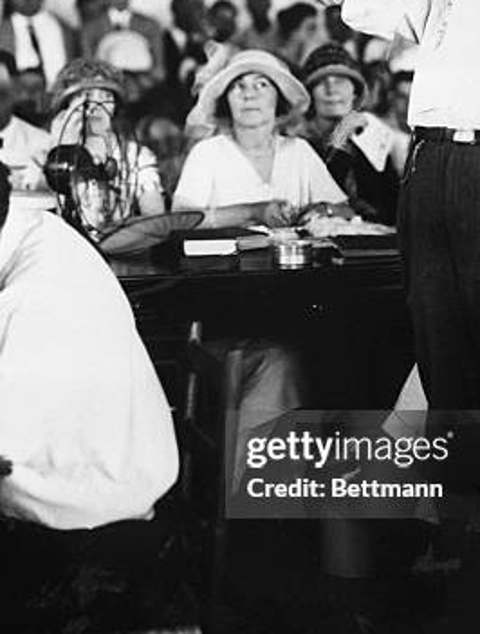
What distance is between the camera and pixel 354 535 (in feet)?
8.23

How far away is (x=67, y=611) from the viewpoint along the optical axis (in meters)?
2.13

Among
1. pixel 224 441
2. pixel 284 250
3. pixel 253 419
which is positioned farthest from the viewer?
pixel 284 250

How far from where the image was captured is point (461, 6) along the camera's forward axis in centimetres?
239

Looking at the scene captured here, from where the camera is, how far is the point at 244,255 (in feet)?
9.60

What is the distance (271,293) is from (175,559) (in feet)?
2.66

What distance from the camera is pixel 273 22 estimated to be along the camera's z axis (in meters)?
3.29

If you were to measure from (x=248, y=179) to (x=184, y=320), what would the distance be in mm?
927

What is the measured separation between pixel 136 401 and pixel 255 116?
5.35 feet

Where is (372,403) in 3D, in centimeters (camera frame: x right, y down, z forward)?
(27, 17, 250)

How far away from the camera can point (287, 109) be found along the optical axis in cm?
367

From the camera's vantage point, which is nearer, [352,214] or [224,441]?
[224,441]

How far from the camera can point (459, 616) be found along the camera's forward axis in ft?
8.27

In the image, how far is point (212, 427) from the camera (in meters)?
2.07

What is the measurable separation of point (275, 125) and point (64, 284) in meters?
1.63

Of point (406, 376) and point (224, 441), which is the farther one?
point (406, 376)

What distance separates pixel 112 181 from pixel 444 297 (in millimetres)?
966

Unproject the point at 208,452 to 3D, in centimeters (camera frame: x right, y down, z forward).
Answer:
(-5, 23, 209)

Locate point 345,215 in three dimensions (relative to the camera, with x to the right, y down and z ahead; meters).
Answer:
(0.28, -0.27, 3.25)

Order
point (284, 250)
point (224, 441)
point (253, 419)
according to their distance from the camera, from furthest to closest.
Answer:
point (284, 250) > point (253, 419) > point (224, 441)

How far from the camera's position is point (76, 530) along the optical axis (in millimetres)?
2205

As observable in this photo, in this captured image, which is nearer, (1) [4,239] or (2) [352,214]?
(1) [4,239]

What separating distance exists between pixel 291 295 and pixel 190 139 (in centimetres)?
96
